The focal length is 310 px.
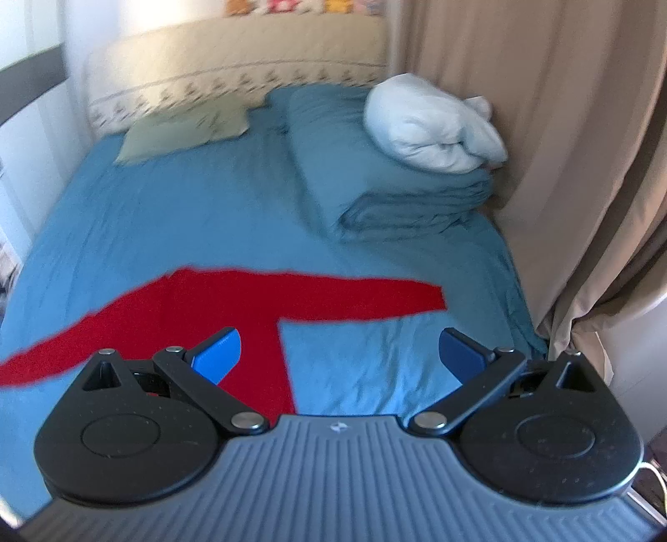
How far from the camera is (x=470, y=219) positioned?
0.95 meters

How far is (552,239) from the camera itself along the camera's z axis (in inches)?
24.96

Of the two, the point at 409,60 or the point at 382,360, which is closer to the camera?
the point at 382,360

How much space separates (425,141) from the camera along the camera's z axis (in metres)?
0.72

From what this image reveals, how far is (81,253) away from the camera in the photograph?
0.77m

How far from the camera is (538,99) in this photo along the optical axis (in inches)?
23.21

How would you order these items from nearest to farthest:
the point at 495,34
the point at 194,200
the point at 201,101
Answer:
the point at 495,34
the point at 194,200
the point at 201,101

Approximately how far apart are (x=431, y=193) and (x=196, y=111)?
4.238ft

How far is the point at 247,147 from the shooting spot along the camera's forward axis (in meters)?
1.31

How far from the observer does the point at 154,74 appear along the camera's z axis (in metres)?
1.22

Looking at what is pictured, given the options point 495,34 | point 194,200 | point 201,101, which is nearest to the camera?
point 495,34

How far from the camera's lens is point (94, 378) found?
0.07 metres

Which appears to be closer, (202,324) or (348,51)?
(202,324)

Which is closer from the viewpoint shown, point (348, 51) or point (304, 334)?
point (304, 334)

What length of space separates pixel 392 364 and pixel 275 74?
5.064ft

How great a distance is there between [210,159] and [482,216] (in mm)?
1116

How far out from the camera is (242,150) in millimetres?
1286

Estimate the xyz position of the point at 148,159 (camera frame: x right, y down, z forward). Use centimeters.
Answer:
(-89.2, -49.8, 120.7)

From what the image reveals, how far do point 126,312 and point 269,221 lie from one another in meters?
0.49

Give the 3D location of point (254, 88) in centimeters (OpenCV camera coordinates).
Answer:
(-45.4, -95.9, 144.9)

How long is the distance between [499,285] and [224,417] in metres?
0.88

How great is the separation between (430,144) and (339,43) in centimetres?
113.2

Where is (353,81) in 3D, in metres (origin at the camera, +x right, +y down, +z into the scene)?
(0.087, -1.033, 1.538)
